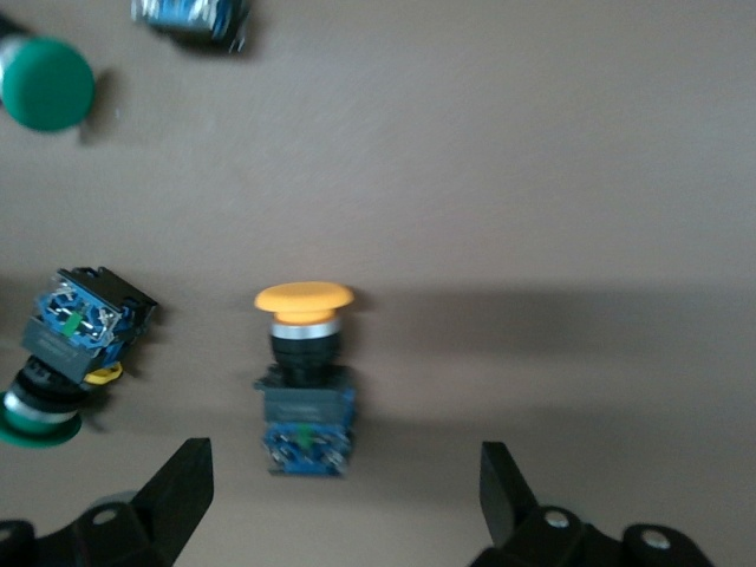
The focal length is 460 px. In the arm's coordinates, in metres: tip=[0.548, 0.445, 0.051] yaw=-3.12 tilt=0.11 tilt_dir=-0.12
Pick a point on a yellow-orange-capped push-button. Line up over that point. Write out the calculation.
Yellow-orange-capped push-button: at (302, 301)
Going straight down, the gripper lands at: (369, 399)
Error right in the picture ≈ -0.022 m
Error up in the picture ≈ 0.050 m
Picture right, in the arm's axes = (cos(yaw), sin(yaw)) = (cos(-3.12), sin(-3.12)) = (-1.000, -0.022)
Picture up, in the arm's axes = (-sin(yaw), cos(yaw)) = (0.022, -1.000)
Move = error right × picture right + error up × picture up = -0.022 × (-1.000, -0.022) + 0.050 × (0.022, -1.000) = (0.023, -0.050) m
New position = tip + move = (0.548, 0.445) + (0.023, -0.050) = (0.571, 0.395) m
Length of the move = √(0.023² + (-0.050)²) = 0.055 m
Already lined up (within 0.02 m)? 0.055 ≥ 0.02, so no
